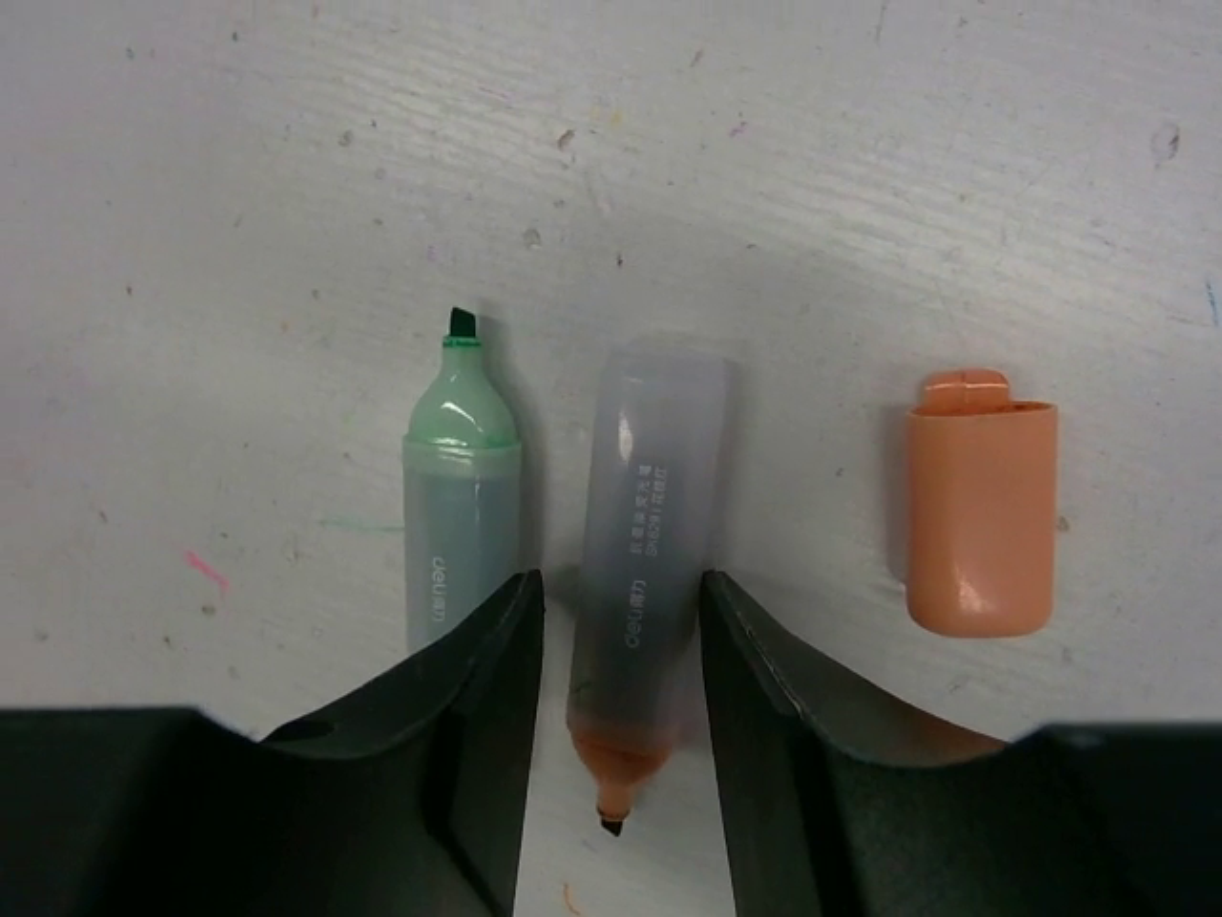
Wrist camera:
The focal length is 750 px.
1. Before I go further, how long is the orange cap at x=982, y=447? Use a full sentence.
The maximum extent of the orange cap at x=982, y=447 is roughly 46 mm.
2. Guess how far the orange cap at x=982, y=447 is from the lens. Use a full sentence.
The orange cap at x=982, y=447 is at a depth of 120 mm.
